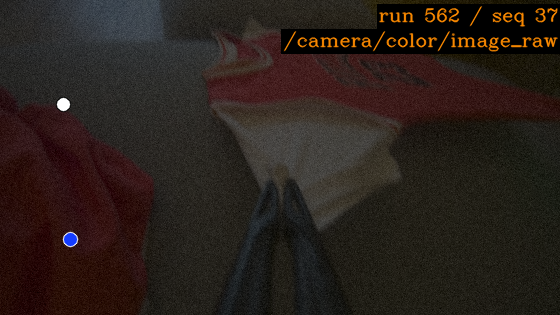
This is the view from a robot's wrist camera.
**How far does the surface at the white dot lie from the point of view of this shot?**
0.177 meters

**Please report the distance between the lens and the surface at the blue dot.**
0.092 meters

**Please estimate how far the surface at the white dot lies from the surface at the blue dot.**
0.154 meters

